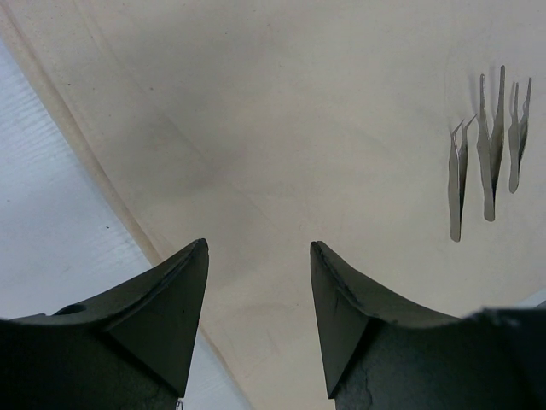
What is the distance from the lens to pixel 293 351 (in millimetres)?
298

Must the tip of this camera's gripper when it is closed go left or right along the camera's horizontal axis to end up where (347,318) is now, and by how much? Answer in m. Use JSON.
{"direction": "right", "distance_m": 0.023}

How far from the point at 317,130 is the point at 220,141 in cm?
6.8

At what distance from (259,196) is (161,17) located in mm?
123

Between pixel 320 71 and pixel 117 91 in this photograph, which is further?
pixel 320 71

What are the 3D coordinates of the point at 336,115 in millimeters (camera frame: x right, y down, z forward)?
(46, -65, 235)

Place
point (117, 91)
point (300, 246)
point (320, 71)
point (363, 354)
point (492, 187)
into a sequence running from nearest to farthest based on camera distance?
point (363, 354) → point (117, 91) → point (320, 71) → point (300, 246) → point (492, 187)

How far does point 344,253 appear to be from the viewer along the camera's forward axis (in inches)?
10.95

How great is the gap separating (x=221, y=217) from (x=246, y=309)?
8.3 centimetres

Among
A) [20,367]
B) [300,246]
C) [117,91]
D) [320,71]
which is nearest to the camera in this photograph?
[20,367]

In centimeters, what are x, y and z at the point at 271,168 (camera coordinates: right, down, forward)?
(0.0, -2.8, 23.4)

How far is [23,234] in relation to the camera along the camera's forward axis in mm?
203

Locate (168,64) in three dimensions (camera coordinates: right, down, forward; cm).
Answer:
(-6.0, -8.4, 19.3)

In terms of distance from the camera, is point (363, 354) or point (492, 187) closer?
point (363, 354)

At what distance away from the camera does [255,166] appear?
0.230 meters

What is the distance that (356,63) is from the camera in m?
0.227

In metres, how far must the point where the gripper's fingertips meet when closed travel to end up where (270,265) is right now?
0.114

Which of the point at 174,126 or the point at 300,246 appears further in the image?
the point at 300,246

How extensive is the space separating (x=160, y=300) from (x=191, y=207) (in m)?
0.142

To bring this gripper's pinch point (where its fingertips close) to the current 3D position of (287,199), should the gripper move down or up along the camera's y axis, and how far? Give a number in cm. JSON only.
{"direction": "up", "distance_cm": 2.4}

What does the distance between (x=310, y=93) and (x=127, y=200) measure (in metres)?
0.139

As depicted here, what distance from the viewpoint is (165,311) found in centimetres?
9.2

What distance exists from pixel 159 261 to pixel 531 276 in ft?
1.296

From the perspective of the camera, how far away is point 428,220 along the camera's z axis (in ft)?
0.968

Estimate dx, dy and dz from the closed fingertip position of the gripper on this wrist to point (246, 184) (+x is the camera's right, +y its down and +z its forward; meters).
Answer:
(-0.012, -0.034, 0.083)

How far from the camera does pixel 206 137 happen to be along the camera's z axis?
21.4 cm

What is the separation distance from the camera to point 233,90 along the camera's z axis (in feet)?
0.686
